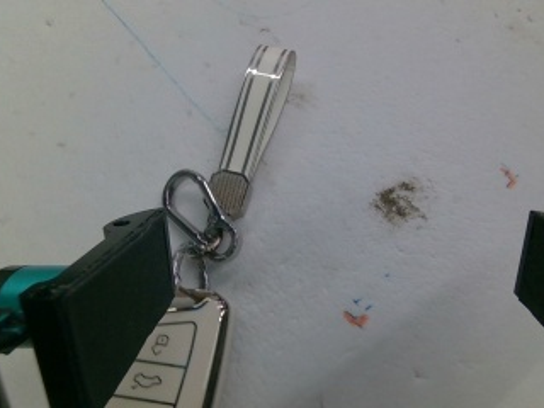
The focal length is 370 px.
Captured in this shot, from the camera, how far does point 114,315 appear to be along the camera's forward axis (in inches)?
2.84

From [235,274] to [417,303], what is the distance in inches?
2.79

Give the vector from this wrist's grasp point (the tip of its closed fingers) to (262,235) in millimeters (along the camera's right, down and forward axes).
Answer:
(-24, 5, 41)

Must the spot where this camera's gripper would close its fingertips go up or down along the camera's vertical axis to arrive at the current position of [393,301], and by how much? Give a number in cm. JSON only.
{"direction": "down", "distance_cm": 3.0}

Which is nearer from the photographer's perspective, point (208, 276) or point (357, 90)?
point (208, 276)

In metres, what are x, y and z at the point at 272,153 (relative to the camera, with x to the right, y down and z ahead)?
(0.001, -0.023, 0.172)

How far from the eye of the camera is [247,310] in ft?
0.455

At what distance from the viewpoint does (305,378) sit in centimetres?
12.7

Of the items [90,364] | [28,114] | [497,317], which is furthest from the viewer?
[28,114]

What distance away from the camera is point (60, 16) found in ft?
0.732

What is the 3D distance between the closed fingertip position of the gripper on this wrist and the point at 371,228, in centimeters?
4.5

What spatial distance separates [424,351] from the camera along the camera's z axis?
0.422ft

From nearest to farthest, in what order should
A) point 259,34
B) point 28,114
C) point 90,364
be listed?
1. point 90,364
2. point 28,114
3. point 259,34

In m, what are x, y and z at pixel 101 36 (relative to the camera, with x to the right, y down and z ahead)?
(-0.094, -0.093, 0.214)

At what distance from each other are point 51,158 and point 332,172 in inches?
4.97

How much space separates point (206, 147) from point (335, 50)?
0.307ft

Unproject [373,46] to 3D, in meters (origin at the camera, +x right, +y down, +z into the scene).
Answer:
(0.058, -0.090, 0.205)

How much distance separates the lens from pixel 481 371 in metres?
0.124

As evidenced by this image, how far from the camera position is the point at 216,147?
17.5 centimetres

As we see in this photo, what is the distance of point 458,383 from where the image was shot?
0.403ft

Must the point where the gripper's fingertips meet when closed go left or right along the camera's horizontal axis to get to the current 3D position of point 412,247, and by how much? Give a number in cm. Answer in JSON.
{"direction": "right", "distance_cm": 3.7}

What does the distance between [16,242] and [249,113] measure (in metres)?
0.107

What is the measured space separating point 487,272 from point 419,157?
2.35 inches

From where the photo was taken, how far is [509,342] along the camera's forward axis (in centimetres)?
12.8

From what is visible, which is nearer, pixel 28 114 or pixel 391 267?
pixel 391 267

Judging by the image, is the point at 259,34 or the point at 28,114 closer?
the point at 28,114

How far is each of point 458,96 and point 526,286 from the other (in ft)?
0.418
